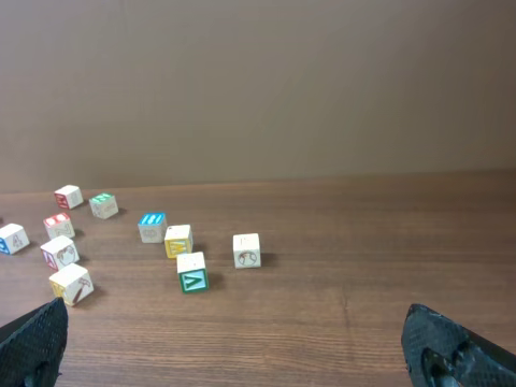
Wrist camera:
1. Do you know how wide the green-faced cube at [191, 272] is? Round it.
Roughly 1 inch.
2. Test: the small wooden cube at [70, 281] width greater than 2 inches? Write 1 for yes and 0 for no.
0
